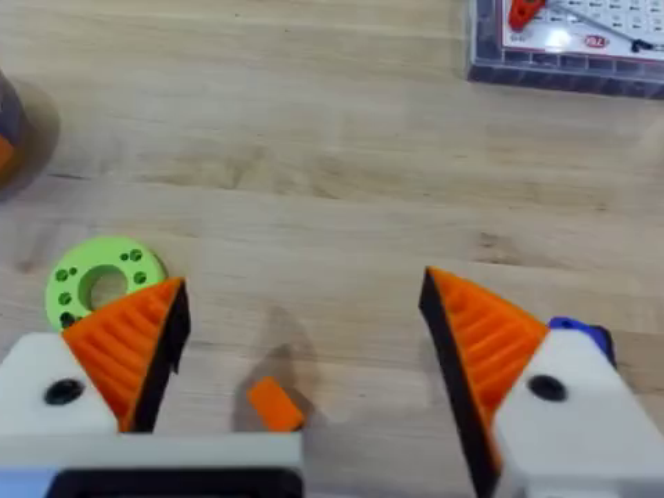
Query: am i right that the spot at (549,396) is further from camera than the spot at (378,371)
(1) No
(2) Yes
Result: (1) No
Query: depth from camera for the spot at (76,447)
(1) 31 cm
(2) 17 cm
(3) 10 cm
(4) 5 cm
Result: (3) 10 cm
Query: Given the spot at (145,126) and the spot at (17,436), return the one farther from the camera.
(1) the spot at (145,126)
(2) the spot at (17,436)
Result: (1) the spot at (145,126)
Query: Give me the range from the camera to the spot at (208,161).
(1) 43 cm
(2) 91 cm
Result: (1) 43 cm
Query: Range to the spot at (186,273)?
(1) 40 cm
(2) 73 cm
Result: (1) 40 cm
